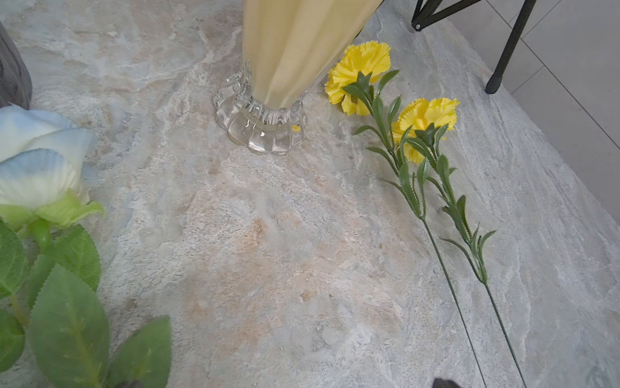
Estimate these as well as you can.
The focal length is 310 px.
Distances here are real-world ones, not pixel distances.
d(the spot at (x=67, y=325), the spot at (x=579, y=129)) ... 754mm
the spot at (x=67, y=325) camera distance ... 148mm
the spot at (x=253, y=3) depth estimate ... 195mm
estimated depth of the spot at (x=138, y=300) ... 180mm
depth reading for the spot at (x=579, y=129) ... 580mm
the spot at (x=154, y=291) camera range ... 186mm
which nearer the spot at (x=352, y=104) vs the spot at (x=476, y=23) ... the spot at (x=352, y=104)
